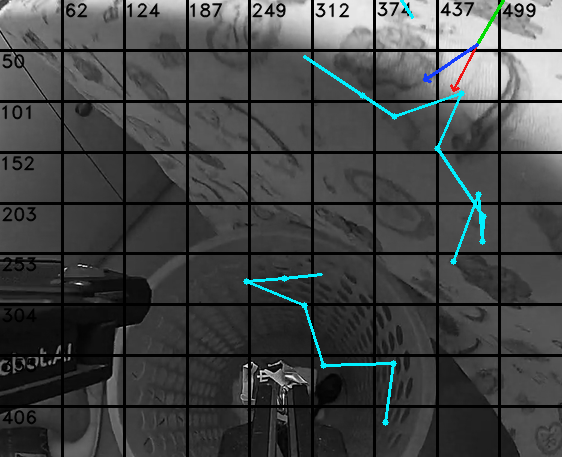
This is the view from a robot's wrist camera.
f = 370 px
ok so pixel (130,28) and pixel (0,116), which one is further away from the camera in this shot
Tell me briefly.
pixel (0,116)
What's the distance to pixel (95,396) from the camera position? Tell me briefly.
About 41.8 centimeters.
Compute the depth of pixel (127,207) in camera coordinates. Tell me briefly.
53.3 centimeters from the camera.
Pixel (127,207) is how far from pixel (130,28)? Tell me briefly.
Looks like 46.2 centimeters.
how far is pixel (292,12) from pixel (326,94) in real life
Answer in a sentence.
The distance is about 2.6 centimeters.
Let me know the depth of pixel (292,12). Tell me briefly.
Close to 8.6 centimeters.
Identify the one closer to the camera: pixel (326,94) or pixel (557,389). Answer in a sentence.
Pixel (326,94) is closest.
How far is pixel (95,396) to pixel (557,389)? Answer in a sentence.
I'd say 51.6 centimeters.
